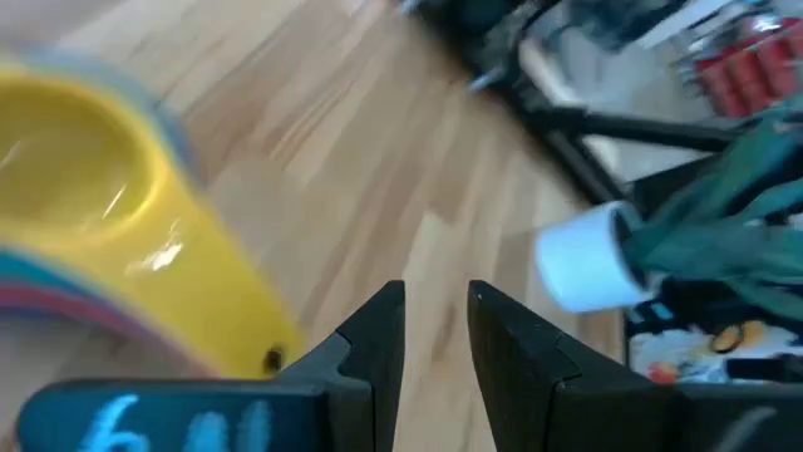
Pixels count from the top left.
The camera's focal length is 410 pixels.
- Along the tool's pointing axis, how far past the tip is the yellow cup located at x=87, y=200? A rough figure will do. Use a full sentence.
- The gripper's remaining advance to be level with the yellow cup located at x=87, y=200 is 20 millimetres.
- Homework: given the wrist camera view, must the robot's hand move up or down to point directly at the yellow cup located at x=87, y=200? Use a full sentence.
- In the gripper's camera frame, the direction toward the yellow cup located at x=87, y=200 is up.
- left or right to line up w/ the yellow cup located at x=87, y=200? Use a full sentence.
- The yellow cup located at x=87, y=200 lies to the gripper's left.
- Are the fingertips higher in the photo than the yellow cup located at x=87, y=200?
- No.
